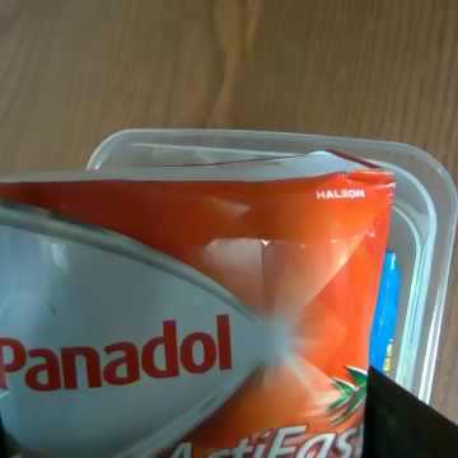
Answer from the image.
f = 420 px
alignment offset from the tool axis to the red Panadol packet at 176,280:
Left 0.1 cm and up 3.9 cm
